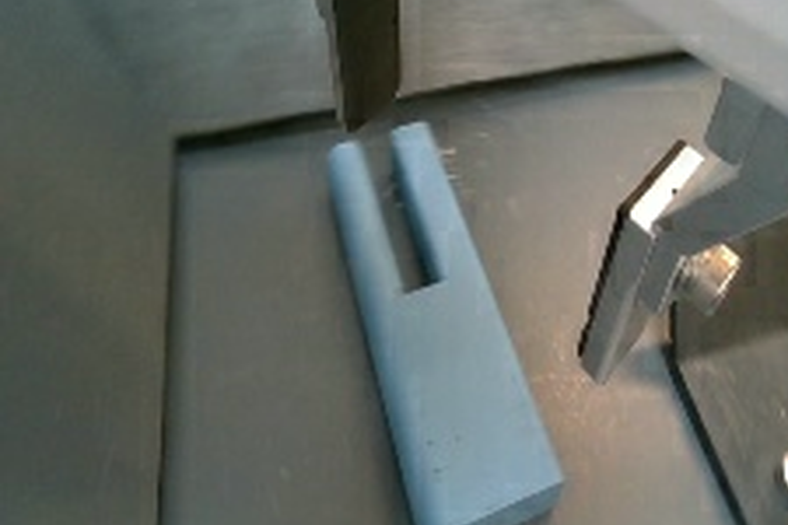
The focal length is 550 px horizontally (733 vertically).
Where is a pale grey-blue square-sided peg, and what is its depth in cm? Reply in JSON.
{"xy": [474, 453], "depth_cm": 19.2}
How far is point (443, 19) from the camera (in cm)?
29.3
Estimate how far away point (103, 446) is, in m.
0.186
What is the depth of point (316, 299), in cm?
24.4
